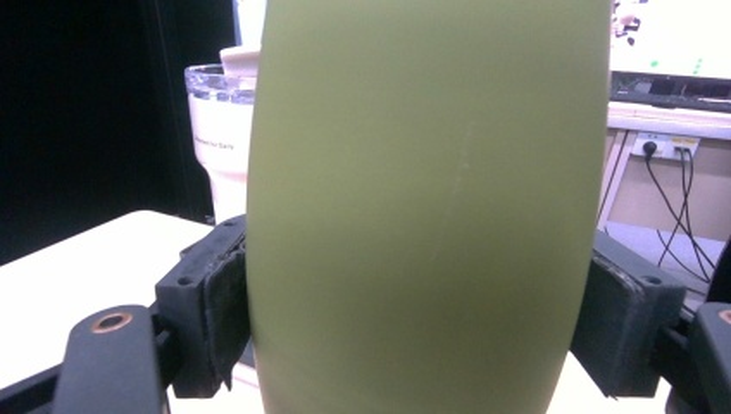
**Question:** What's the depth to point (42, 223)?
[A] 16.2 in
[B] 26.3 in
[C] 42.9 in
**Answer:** C

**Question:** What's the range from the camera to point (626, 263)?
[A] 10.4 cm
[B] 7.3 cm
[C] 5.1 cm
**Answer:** B

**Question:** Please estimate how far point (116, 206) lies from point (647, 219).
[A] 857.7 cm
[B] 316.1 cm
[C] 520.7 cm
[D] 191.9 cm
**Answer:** D

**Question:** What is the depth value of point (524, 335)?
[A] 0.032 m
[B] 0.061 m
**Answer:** B

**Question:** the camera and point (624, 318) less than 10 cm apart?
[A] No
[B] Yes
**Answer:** B

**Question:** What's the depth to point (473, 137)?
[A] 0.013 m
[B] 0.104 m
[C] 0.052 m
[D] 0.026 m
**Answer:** C

